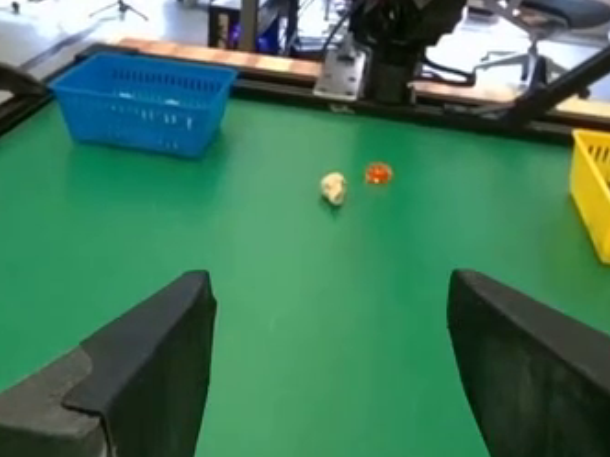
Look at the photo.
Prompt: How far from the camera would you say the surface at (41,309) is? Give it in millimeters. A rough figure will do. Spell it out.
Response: three hundred sixty-one millimetres

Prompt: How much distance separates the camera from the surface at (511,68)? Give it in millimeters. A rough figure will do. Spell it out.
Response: three thousand five hundred sixty-nine millimetres

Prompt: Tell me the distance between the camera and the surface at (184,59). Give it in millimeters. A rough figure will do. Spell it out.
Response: seven hundred sixty-seven millimetres

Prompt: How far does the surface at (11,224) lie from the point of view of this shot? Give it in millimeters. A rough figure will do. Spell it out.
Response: four hundred thirty-one millimetres

